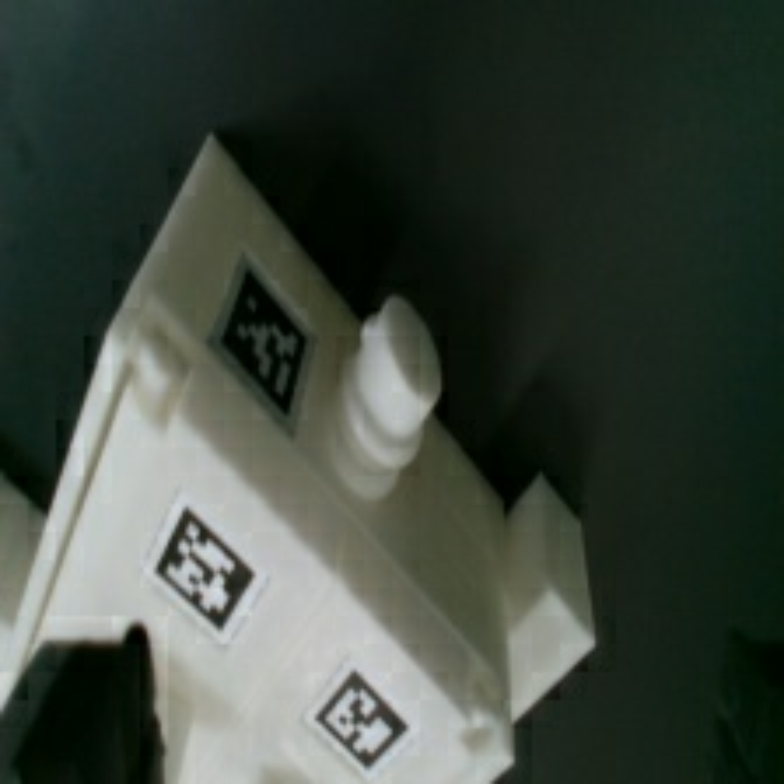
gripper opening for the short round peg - 0.024 m
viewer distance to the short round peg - 0.140 m
